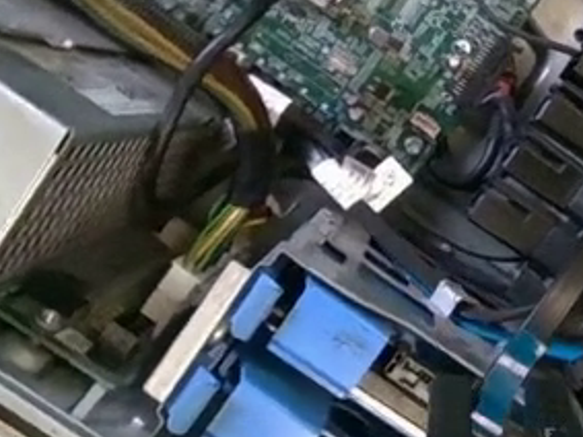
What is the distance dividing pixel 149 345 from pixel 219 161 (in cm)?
10.7

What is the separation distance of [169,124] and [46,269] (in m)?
0.059

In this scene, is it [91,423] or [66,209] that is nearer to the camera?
[91,423]

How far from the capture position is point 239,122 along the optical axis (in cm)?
28.5

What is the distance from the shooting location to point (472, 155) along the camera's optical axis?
0.348 metres

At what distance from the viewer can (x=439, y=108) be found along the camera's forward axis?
34.6cm

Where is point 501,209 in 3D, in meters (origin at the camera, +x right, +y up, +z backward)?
(0.073, 0.003, -0.275)

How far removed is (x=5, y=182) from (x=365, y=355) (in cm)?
10.3

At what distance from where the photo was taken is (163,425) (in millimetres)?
243

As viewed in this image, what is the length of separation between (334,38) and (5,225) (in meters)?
0.175

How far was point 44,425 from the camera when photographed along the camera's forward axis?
22.5cm

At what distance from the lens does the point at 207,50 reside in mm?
272

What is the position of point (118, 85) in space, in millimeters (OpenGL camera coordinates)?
(-59, 47, -295)

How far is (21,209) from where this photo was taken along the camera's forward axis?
222 millimetres

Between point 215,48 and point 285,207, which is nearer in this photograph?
point 215,48

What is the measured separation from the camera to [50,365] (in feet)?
0.808

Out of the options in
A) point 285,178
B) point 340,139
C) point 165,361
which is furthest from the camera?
point 340,139

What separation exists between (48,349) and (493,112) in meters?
0.197

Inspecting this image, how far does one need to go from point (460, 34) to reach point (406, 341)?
16.2cm

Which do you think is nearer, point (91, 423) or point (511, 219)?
point (91, 423)

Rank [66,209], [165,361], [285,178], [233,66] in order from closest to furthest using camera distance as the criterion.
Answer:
[165,361] < [66,209] < [233,66] < [285,178]

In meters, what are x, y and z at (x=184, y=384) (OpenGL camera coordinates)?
(-0.028, -0.045, -0.233)

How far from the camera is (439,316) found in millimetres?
266
